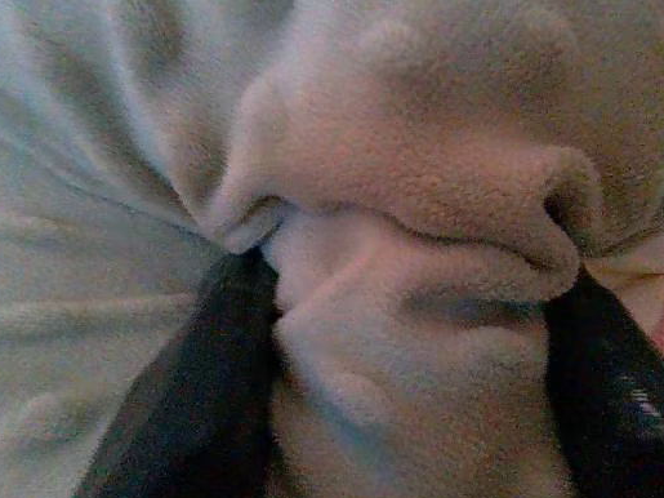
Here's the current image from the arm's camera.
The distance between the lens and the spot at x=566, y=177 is 6.0 centimeters.
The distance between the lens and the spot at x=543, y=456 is 6.9 centimeters.
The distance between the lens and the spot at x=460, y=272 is 6.2 centimeters.
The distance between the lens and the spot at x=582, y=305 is 7.1 centimeters.
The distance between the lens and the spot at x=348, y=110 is 6.0 centimeters.
